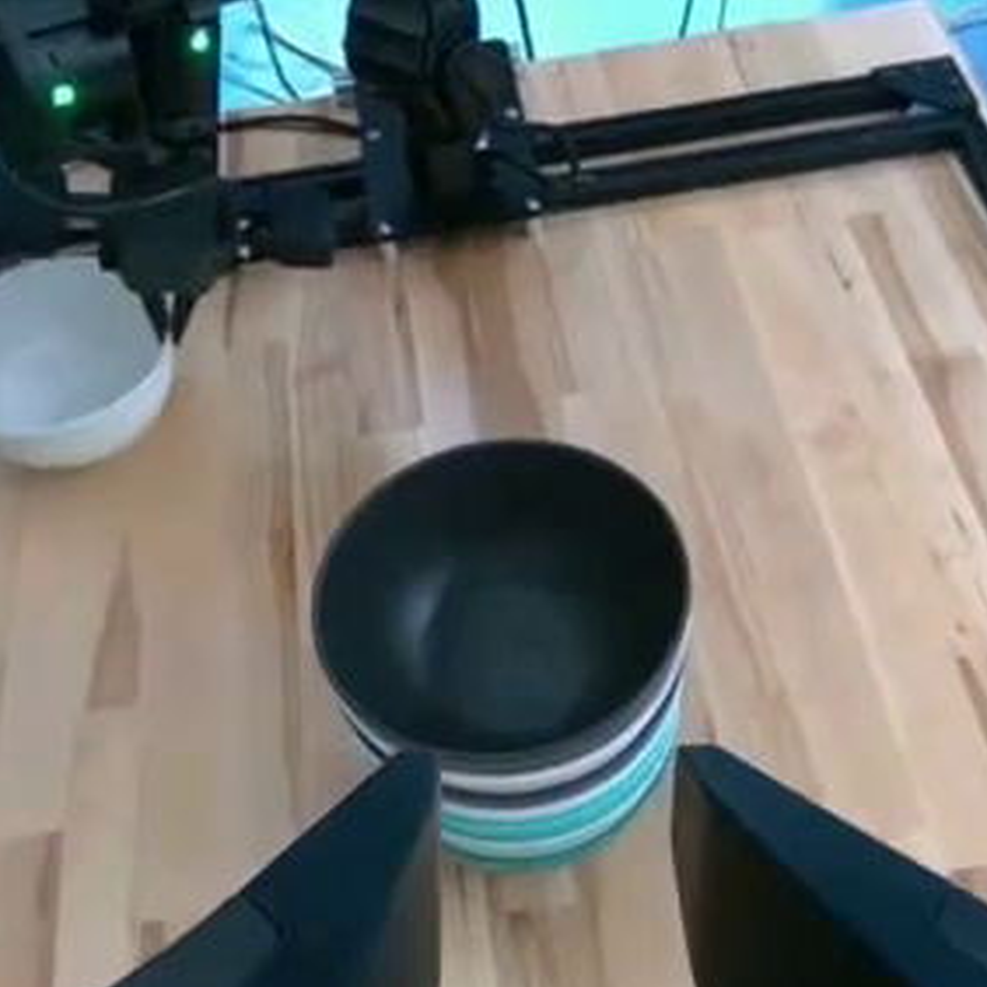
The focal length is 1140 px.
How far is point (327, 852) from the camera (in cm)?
8.1
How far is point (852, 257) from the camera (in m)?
0.786
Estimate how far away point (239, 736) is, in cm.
64.0
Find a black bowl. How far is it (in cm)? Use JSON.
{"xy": [505, 561], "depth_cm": 51.9}
